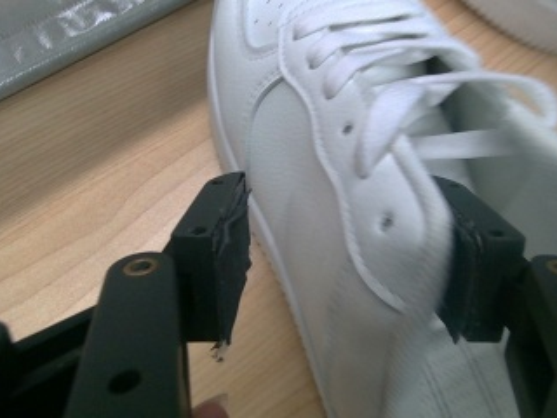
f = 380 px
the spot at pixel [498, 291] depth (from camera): 7.5 centimeters
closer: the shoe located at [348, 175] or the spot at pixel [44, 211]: the shoe located at [348, 175]
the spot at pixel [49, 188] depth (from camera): 17.9 centimeters
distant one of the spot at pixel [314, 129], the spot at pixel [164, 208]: the spot at pixel [164, 208]
